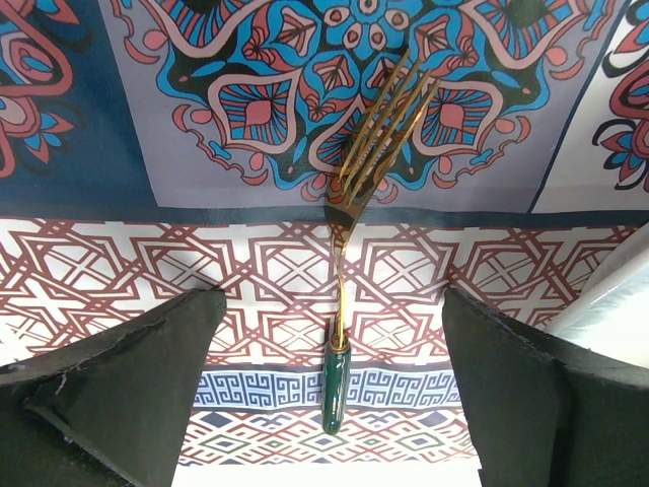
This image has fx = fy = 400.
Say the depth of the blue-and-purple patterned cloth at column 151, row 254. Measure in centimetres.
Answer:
Approximately 13.3 centimetres.
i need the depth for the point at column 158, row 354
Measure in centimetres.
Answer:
Roughly 10.4 centimetres.
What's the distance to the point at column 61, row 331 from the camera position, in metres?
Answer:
I'd estimate 0.162 metres.
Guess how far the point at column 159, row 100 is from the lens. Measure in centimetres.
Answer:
I'd say 9.8 centimetres.
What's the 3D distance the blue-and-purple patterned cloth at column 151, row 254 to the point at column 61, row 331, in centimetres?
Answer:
My estimate is 6.7 centimetres.
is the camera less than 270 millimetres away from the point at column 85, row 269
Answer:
yes
